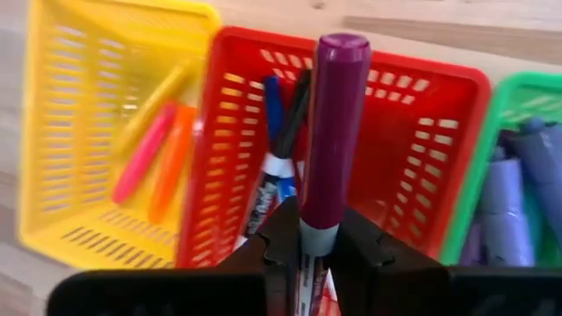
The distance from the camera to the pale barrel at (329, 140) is 6 centimetres.
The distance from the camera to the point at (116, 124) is 20 centimetres.
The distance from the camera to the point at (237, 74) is 14 centimetres.
